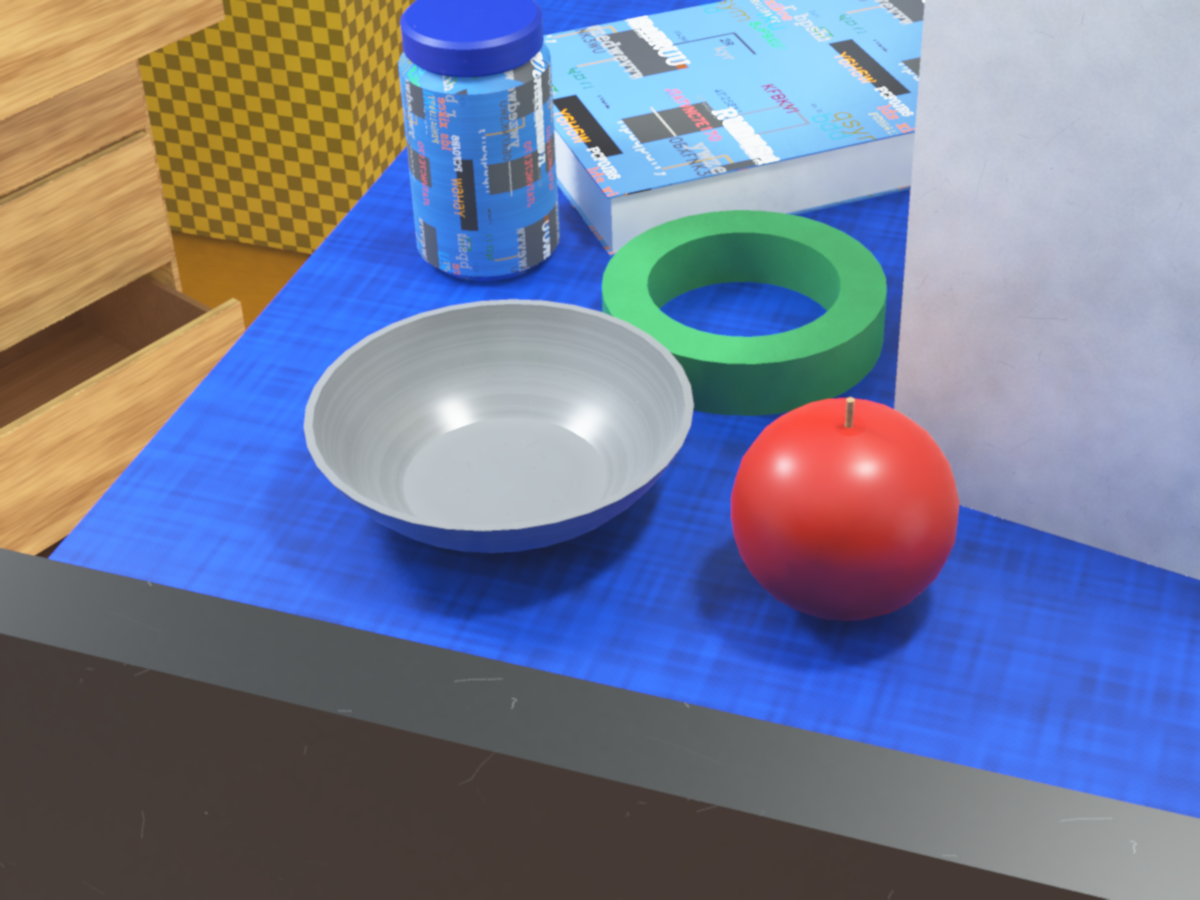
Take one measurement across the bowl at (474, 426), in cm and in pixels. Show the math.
Physical span ≈ 13.4 cm
Edges: (304, 426), (689, 426)
Span in the image = 689 - 304 = 385 px
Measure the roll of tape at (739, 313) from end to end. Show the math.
Physical span ≈ 10.8 cm
Edges: (603, 313), (884, 313)
Span in the image = 884 - 603 = 281 px
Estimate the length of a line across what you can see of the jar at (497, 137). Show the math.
Physical span ≈ 6.0 cm
Edges: (406, 142), (554, 135)
Span in the image = √((554 - 406)² + (142 - 135)²) = 148 px
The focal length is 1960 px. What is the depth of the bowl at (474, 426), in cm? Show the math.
Distance from the camera = focal length × physical span / span in the image = 1960 × 13.4 / 385 = 68.2 cm
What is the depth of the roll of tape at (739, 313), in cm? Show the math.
Distance from the camera = focal length × physical span / span in the image = 1960 × 10.8 / 281 = 75.3 cm
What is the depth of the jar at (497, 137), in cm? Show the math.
Distance from the camera = focal length × physical span / span in the image = 1960 × 6.0 / 148 = 79.5 cm
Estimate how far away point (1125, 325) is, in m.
0.620
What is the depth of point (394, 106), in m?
2.473
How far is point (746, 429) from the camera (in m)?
0.734
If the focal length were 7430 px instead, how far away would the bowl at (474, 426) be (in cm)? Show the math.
Distance from the camera = focal length × physical span / span in the image = 7430 × 13.4 / 385 = 258.6 cm
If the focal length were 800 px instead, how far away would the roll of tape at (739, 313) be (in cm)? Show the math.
Distance from the camera = focal length × physical span / span in the image = 800 × 10.8 / 281 = 30.7 cm
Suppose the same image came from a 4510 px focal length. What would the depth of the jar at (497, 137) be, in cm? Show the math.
Distance from the camera = focal length × physical span / span in the image = 4510 × 6.0 / 148 = 182.8 cm
